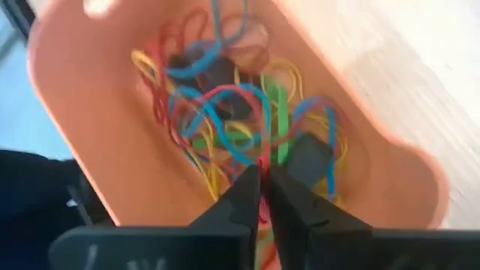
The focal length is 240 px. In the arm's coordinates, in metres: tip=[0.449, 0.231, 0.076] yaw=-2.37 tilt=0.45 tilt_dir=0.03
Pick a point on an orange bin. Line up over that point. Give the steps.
Orange bin: at (142, 175)
Going straight down, the gripper lands at: (280, 159)
Offset right in the picture ≈ -0.089 m
Offset up in the picture ≈ -0.013 m
Picture right, in the arm's axes = (cos(yaw), sin(yaw)) = (cos(-2.37), sin(-2.37)) = (-0.717, -0.697)
Picture up, in the arm's axes = (-sin(yaw), cos(yaw)) = (0.697, -0.717)
Move = offset right × picture right + offset up × picture up = -0.089 × (-0.717, -0.697) + (-0.013) × (0.697, -0.717) = (0.055, 0.071) m
New position = tip + move = (0.449, 0.231) + (0.055, 0.071) = (0.504, 0.302) m
Distance to move = √(0.055² + 0.071²) = 0.090 m
Lined up to begin with (within 0.02 m)? 0.090 ≥ 0.02, so no
